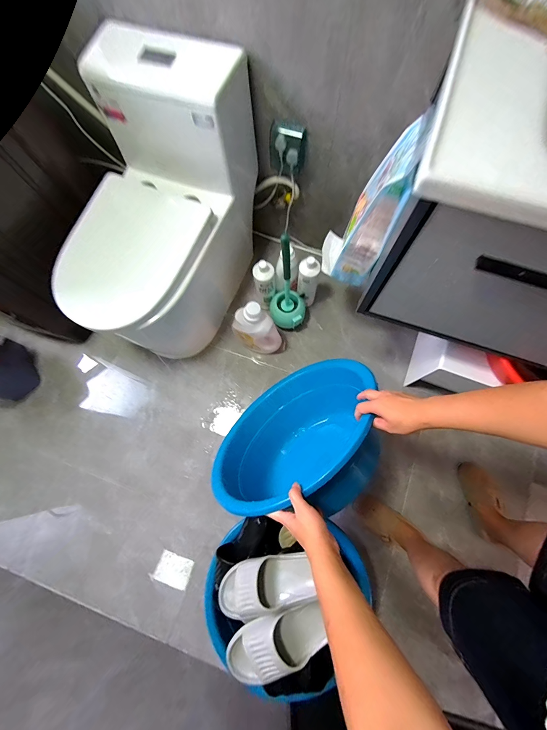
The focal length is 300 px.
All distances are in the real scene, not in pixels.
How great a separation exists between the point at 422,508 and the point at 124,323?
3.741 feet

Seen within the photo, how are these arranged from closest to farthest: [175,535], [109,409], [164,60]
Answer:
[164,60]
[175,535]
[109,409]

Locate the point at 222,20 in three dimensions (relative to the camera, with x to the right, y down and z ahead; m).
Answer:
(-0.119, -0.799, 0.708)

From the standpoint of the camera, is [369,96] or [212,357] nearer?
[369,96]

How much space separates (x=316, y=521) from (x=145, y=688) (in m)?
0.79

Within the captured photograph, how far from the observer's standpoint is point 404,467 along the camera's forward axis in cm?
109.1

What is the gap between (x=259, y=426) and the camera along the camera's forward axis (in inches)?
35.34

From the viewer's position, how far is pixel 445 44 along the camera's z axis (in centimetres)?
61.5

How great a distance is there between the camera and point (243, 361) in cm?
122.1

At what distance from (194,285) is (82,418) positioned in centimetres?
66.9

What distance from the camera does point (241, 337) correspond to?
1129mm

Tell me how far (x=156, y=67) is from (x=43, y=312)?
0.76m

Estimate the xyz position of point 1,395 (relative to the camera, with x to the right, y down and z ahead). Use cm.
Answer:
(-99.5, 11.3, 111.6)

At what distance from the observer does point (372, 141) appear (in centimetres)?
83.3

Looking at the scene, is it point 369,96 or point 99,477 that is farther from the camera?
point 99,477

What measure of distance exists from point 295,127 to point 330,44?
0.665 feet

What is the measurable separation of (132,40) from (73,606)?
1629 mm

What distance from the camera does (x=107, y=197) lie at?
90.1 cm

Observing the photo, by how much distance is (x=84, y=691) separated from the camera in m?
0.73

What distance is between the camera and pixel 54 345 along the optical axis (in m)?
1.32

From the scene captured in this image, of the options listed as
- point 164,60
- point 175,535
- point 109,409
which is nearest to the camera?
point 164,60

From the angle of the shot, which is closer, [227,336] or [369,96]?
[369,96]

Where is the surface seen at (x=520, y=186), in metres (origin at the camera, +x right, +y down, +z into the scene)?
(0.300, -0.216, 0.370)
